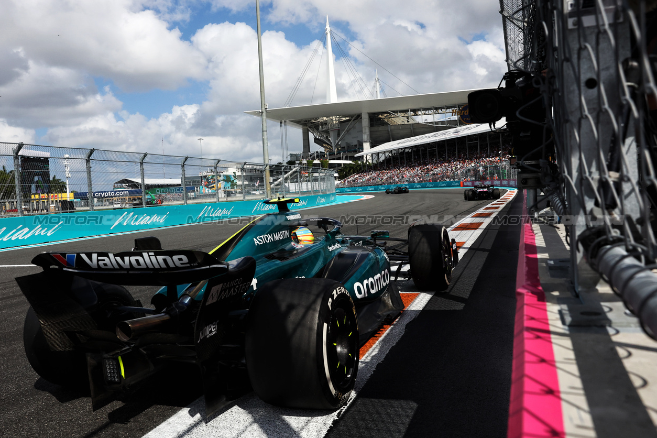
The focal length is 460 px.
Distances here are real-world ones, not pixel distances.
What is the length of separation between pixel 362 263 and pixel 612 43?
2.52 meters

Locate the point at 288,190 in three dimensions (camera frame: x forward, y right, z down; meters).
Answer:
(24.68, -2.12, -1.51)

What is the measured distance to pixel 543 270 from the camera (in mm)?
2978

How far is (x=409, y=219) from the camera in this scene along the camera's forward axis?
43.4 feet

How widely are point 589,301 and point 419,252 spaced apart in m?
2.41

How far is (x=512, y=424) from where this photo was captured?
1.34 m

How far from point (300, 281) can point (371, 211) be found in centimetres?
1551

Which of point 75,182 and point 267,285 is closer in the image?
point 267,285

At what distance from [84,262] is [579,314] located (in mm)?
2269

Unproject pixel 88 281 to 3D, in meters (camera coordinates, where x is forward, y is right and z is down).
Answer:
(2.49, -1.30, 0.34)

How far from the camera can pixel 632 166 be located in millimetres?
1830

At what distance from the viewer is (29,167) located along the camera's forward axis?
10.5 m

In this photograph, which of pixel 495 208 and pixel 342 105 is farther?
pixel 342 105

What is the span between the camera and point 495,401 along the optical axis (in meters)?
2.41

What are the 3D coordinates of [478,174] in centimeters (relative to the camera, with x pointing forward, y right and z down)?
(4395, 1436, -429)

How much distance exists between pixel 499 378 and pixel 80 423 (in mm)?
2327

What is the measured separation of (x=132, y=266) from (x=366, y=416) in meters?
1.38

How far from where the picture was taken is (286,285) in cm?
234

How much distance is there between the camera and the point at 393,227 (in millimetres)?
10914

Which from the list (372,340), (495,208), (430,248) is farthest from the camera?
(495,208)

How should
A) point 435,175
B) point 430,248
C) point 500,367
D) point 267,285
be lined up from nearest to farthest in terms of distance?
point 267,285, point 500,367, point 430,248, point 435,175

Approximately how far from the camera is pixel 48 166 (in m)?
10.9

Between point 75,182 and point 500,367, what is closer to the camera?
point 500,367
